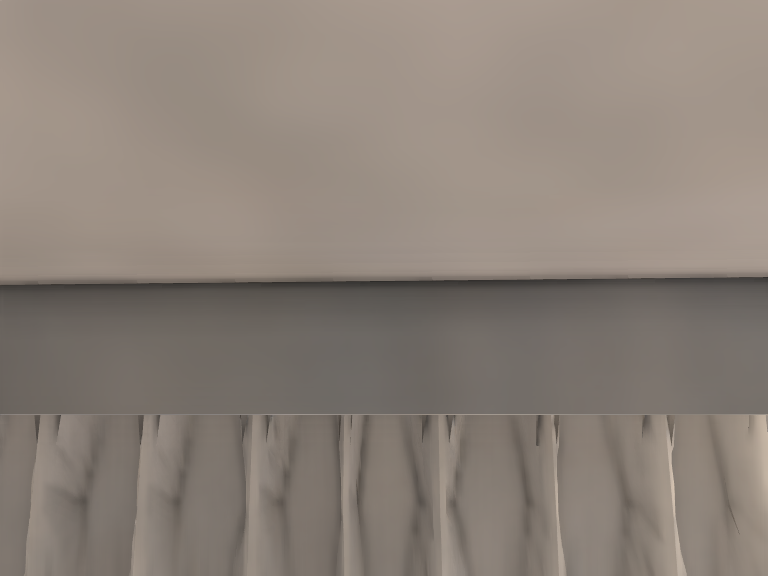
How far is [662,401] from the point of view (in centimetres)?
42.8

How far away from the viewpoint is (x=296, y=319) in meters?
0.451

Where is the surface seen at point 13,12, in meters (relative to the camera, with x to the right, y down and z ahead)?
(-0.086, -0.064, 0.131)

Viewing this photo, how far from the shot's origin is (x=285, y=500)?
1.769 ft

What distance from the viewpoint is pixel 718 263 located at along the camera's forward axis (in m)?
0.393

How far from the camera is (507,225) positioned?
301 mm

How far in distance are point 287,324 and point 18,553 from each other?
0.367 metres

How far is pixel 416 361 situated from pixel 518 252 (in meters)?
0.128

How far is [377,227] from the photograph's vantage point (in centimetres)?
30.5

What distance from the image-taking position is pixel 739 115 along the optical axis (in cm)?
18.1

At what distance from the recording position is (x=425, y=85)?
0.162m

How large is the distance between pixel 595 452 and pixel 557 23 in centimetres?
48.2

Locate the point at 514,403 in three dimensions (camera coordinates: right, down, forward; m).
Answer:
(0.100, 0.088, 0.432)

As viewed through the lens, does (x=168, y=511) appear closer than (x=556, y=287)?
No

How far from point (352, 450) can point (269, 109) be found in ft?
1.276

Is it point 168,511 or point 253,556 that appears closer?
point 253,556

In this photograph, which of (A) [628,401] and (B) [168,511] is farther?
(B) [168,511]

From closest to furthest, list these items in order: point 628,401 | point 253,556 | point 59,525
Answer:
1. point 628,401
2. point 253,556
3. point 59,525

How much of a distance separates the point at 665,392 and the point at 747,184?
0.232 meters

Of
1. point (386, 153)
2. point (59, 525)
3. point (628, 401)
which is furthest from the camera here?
point (59, 525)

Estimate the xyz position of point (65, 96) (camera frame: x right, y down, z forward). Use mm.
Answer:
(-95, -57, 168)

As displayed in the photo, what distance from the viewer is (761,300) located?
0.438 metres

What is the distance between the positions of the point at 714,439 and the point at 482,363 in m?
0.266
